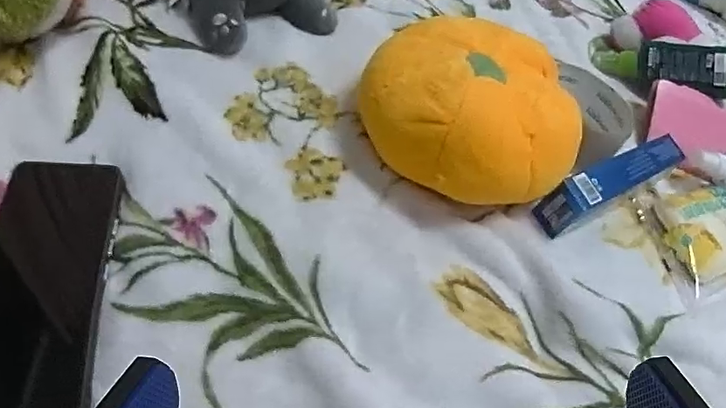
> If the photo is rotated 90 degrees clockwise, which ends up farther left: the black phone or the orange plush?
the black phone
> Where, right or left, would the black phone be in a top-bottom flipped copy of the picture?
left
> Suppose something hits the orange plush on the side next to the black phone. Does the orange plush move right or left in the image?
right
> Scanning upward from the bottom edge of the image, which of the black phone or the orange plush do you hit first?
the black phone
